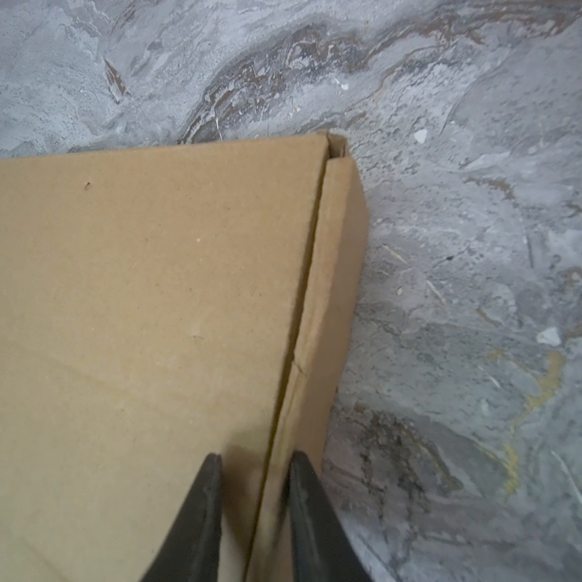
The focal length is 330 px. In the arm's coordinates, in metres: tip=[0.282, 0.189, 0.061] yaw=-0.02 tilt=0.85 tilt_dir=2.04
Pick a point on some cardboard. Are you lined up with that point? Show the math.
Cardboard: at (127, 334)
Where the gripper would land, going straight down: (250, 470)
Gap right in the image ≈ -0.051 m
Gap up in the image ≈ 0.039 m
Image right, in the arm's axes = (cos(yaw), sin(yaw)) = (cos(-0.02), sin(-0.02)) = (1.000, -0.020)
Image up, in the arm's axes = (-sin(yaw), cos(yaw)) = (0.020, 1.000)
Move = gap right · image right + gap up · image up = -0.051 · (1.000, -0.020) + 0.039 · (0.020, 1.000) = (-0.050, 0.040) m
New position = tip + move = (0.282, 0.189) + (-0.050, 0.040) = (0.232, 0.229) m
Length of the move = √((-0.050)² + 0.040²) = 0.064 m
Lined up (within 0.02 m)? 0.064 ≥ 0.02, so no
